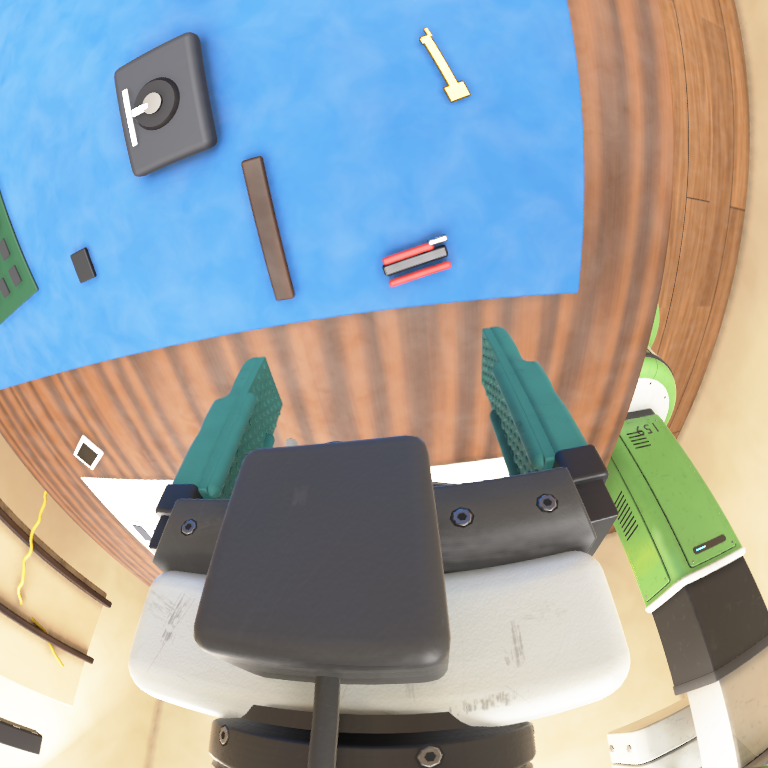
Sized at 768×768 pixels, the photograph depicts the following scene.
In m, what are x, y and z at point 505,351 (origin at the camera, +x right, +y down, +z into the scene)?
(0.045, -0.012, 0.129)

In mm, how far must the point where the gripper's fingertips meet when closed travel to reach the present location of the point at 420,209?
199

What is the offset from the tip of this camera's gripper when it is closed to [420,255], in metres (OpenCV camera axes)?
(0.037, -0.108, 0.150)

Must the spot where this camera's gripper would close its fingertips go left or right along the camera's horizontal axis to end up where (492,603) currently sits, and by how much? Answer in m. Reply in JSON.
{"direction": "right", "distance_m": 0.022}

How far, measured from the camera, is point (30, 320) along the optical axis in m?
0.33

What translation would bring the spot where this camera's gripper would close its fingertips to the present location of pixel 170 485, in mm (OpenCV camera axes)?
(-61, 38, -66)

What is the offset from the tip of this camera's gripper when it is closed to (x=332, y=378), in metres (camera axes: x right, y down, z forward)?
(-0.055, 0.001, 0.246)

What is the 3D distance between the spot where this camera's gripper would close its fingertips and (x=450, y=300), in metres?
0.21

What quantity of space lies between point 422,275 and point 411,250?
2.6 centimetres

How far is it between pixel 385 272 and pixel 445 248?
0.06 meters

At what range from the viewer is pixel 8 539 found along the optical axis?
617 millimetres

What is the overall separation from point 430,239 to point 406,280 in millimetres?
44

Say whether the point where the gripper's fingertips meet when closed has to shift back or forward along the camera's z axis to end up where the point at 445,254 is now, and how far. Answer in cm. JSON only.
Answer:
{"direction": "forward", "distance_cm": 14.8}

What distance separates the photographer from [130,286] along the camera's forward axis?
1.050 ft

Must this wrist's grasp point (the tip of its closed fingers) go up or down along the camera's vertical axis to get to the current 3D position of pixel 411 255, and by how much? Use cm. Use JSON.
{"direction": "up", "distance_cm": 10.7}

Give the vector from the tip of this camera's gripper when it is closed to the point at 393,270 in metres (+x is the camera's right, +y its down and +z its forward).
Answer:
(0.012, -0.096, 0.158)

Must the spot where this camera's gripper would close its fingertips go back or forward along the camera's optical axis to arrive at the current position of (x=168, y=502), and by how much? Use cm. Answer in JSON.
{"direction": "back", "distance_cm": 7.1}

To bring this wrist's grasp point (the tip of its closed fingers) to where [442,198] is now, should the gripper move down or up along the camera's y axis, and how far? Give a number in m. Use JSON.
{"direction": "up", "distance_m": 0.155}

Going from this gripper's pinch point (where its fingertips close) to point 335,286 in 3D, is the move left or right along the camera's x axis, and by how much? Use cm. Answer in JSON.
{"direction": "left", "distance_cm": 4.2}

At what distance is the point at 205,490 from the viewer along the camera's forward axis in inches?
3.66
